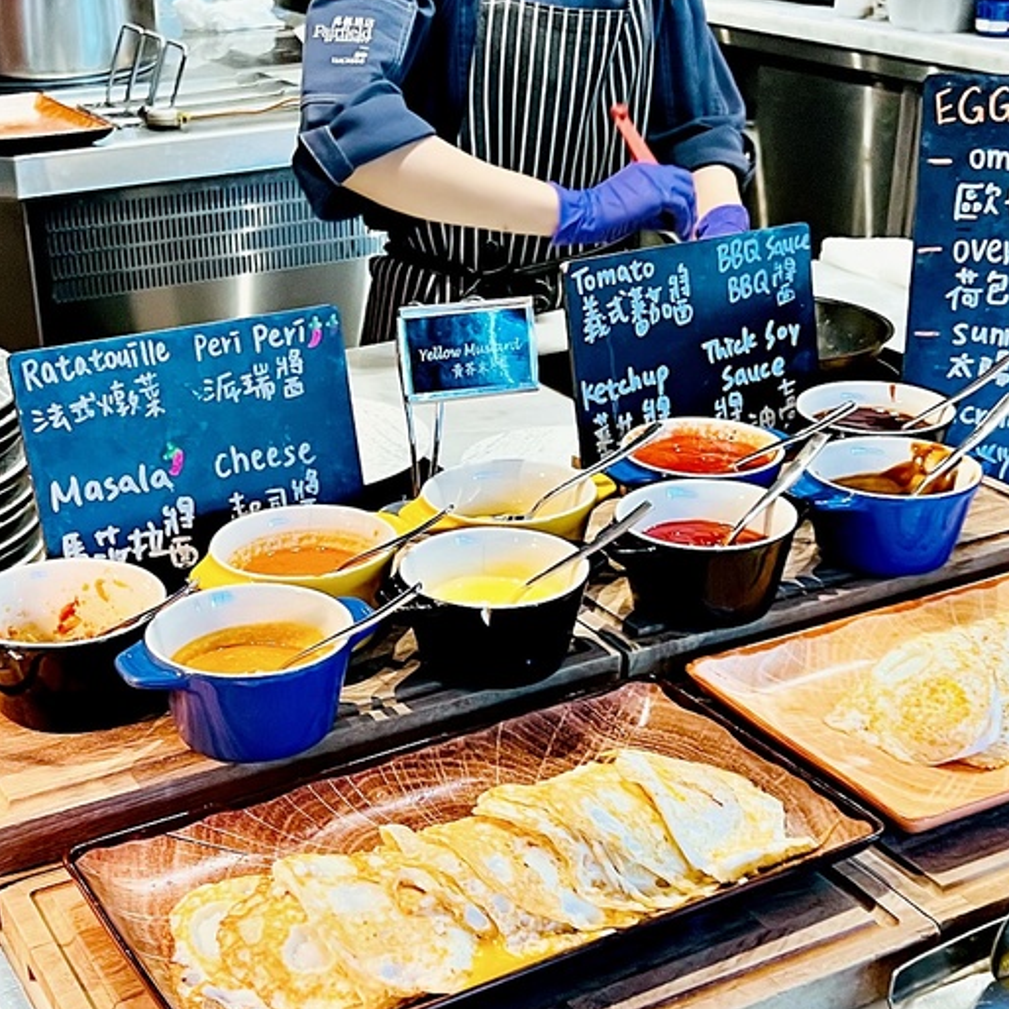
Find the distance between the spot at <534, 670> and the rectangular ceramic platter located at <419, 797>. Answer in centimetres. -> 12.1 centimetres
How far away does the spot at <534, 670> sit from the point where this was shot (centimetres)? -> 115.5 centimetres
What depth does the camera see the spot at <978, 244> at (centimetres)? -> 147.5 centimetres
distance camera the rectangular ceramic platter located at <419, 797>
Answer in centimetres. -> 107.7 centimetres
Where along the depth axis is the spot at <727, 554>, counting from the camera (centimetres)? -> 117.4 centimetres
Depth estimate for the spot at <503, 546>, please. Answer in centimetres. -> 118.0 centimetres
Give the 3D distance separating the spot at <727, 554> and the spot at <503, 546>. Answer in centimetres. -> 12.8 centimetres
